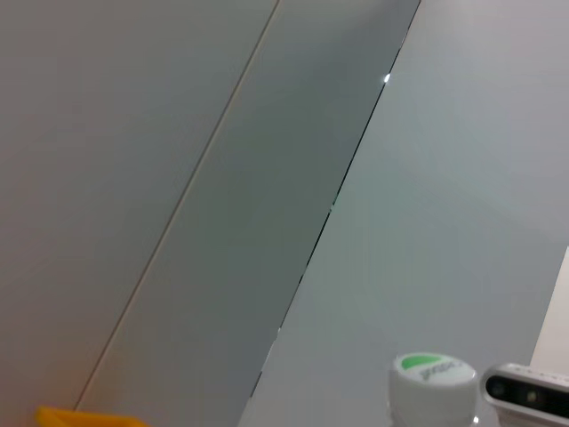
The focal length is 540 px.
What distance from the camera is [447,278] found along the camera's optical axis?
902 millimetres

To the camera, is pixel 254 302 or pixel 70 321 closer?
pixel 70 321

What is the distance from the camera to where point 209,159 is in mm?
609

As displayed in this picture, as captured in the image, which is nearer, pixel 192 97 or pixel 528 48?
pixel 192 97

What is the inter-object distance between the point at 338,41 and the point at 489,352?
0.536 meters

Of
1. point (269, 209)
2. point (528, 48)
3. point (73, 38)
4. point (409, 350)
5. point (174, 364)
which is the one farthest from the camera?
point (528, 48)

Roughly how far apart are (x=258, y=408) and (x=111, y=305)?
0.439m

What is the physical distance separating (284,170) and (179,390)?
0.327 meters

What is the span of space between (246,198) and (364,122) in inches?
14.42

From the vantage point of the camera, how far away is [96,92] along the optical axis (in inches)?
17.83

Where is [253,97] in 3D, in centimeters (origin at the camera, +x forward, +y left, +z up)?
(65.2, 2.9, 14.2)

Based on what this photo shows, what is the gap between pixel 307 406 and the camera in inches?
34.55

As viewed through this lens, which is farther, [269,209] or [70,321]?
[269,209]

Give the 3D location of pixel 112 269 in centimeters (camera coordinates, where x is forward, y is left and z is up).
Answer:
(52.5, 16.0, -5.2)

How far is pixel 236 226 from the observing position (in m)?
0.699

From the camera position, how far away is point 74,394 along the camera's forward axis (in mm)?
529

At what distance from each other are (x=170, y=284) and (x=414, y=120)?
0.586 meters

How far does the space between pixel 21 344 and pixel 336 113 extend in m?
0.577

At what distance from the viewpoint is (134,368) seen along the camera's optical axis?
0.599 m

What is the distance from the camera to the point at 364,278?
0.923 m

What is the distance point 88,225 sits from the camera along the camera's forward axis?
0.484 meters

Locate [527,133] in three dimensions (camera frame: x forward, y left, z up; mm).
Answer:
(950, -433, 142)

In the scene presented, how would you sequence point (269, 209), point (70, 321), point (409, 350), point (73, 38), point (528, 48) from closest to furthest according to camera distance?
point (73, 38) → point (70, 321) → point (269, 209) → point (409, 350) → point (528, 48)
